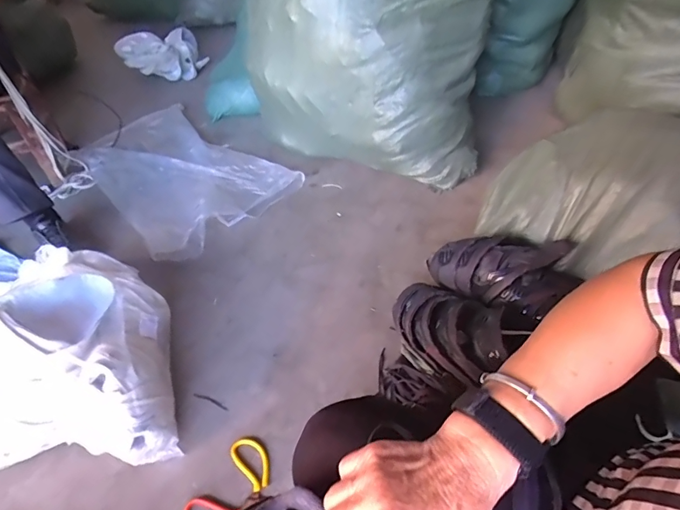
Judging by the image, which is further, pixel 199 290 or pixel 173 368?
pixel 199 290

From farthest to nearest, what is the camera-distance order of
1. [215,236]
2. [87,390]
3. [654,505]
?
[215,236] → [87,390] → [654,505]

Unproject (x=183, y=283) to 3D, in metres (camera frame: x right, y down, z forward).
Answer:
(-0.421, 0.077, 1.137)

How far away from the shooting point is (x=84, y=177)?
1.52 metres

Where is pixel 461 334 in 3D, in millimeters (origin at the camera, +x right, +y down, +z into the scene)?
(251, 163, 859)

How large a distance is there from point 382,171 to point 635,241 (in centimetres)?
76.1

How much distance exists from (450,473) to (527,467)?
54 mm

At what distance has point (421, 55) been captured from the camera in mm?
1211

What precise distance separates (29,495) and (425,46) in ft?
4.60

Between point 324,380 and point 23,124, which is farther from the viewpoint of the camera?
point 23,124

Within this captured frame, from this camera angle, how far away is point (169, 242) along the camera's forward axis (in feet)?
4.00

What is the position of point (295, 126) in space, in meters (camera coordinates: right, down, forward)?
(-0.146, -0.428, 1.386)

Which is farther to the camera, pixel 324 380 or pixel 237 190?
pixel 237 190

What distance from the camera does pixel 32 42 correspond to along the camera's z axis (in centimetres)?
198.1

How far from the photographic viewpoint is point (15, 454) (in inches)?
29.46

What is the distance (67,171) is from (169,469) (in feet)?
3.99

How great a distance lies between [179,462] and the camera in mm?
790

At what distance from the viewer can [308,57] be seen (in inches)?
46.79

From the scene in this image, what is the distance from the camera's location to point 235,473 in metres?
0.77

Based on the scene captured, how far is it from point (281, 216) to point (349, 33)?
56.5 cm

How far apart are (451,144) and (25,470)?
1.35 m

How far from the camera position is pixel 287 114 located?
136.1cm

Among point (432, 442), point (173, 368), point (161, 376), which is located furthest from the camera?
point (173, 368)
